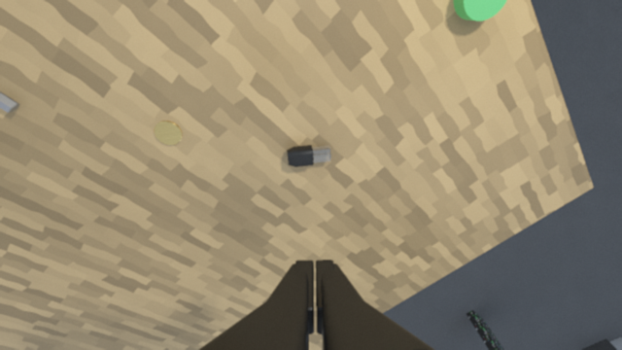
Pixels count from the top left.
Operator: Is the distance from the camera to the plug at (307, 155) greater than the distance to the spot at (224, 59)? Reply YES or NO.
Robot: YES
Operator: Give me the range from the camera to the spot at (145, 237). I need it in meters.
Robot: 0.266 m
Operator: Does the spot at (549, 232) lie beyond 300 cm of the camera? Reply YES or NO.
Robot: NO
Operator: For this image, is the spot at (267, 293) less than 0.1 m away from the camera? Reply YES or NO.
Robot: NO
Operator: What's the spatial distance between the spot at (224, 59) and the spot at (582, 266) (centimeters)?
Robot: 228.1 cm
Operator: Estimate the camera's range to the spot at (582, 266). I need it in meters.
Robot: 1.619 m
